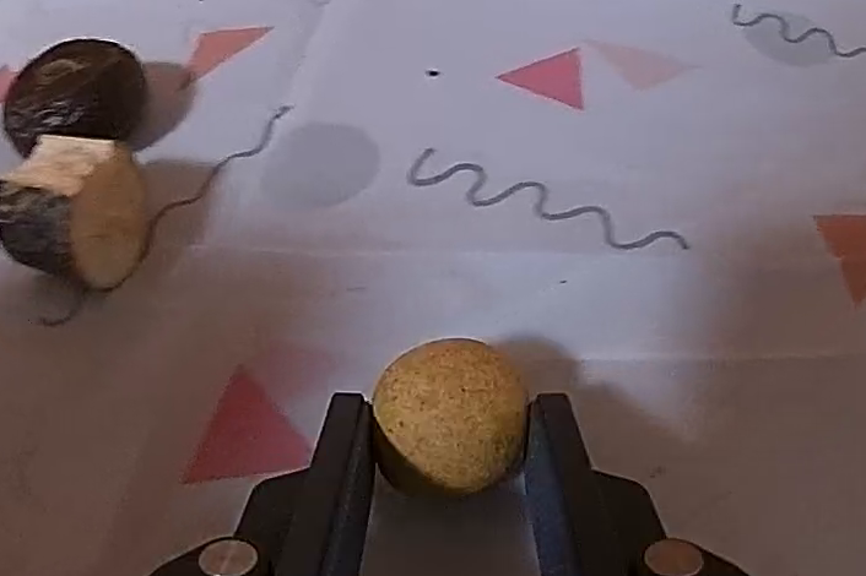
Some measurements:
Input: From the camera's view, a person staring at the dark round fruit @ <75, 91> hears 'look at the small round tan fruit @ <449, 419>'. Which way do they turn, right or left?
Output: Right.
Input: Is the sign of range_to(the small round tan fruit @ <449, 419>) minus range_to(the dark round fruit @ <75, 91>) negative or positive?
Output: Negative.
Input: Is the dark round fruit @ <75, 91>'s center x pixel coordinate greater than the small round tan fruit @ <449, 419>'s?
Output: No.
